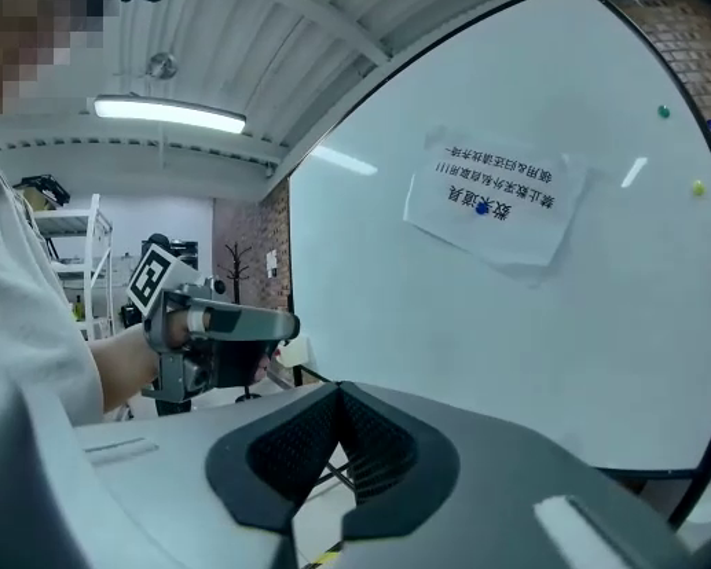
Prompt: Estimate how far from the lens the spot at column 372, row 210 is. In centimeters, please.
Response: 49.8

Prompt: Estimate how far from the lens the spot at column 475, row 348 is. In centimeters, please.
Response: 32.6

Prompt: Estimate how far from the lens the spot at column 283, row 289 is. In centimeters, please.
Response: 215.1

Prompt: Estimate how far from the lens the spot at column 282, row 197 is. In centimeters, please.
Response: 212.5

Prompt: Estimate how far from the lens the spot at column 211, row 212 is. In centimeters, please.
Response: 385.9

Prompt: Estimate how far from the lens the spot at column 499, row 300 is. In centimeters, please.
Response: 29.6

